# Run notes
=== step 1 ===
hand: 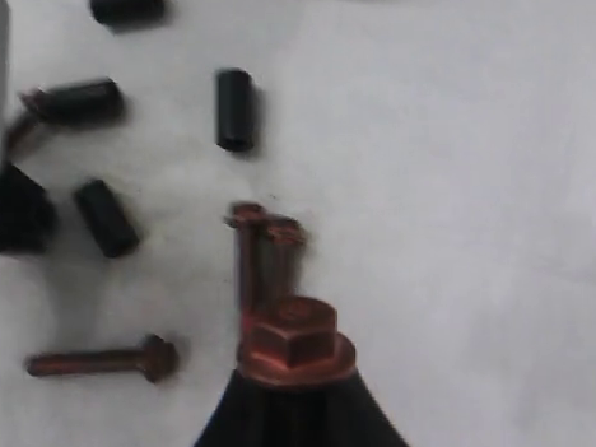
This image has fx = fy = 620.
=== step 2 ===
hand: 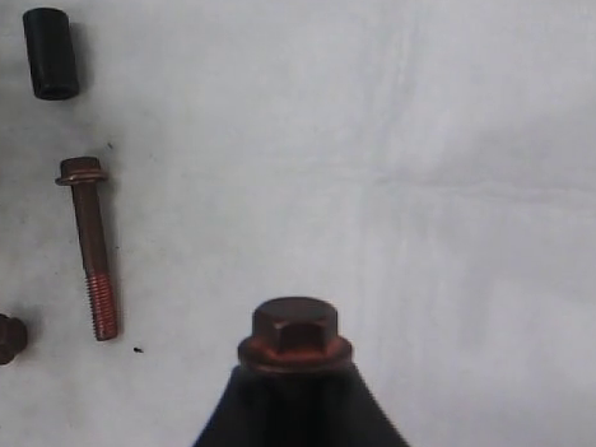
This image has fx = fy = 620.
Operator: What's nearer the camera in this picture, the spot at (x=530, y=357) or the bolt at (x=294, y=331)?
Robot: The bolt at (x=294, y=331), it seems.
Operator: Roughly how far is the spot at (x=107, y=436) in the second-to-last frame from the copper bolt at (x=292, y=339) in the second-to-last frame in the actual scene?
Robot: Around 22.8 centimetres.
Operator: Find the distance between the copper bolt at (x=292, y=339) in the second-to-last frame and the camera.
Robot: Depth: 9.4 centimetres.
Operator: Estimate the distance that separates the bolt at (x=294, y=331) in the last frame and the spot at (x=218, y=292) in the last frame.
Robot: Roughly 16.0 centimetres.
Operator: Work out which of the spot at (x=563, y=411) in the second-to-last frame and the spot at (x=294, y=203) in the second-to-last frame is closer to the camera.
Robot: The spot at (x=563, y=411) in the second-to-last frame is the nearer one.
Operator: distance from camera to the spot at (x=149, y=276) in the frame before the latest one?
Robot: Close to 30.3 centimetres.
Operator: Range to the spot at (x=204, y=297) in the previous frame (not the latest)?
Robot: Somewhere near 29.4 centimetres.
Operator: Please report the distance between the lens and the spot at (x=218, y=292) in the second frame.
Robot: The depth is 25.3 centimetres.
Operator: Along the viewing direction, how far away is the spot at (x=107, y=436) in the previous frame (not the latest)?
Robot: About 28.9 centimetres.
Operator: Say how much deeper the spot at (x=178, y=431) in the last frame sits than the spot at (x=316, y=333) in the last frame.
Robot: The spot at (x=178, y=431) in the last frame is 15.6 centimetres farther back.
